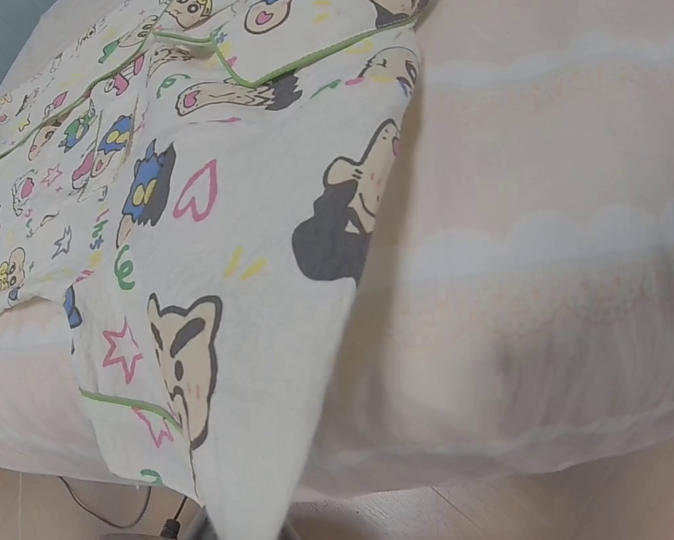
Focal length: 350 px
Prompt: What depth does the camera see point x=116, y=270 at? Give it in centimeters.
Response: 12.9 centimetres

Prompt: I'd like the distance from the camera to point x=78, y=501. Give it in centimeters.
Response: 50.4 centimetres

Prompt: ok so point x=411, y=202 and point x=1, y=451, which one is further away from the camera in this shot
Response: Point x=1, y=451

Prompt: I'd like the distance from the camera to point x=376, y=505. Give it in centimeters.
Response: 45.5 centimetres

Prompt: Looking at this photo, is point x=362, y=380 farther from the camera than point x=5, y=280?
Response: No

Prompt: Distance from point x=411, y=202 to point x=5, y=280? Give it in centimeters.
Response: 27.0 centimetres

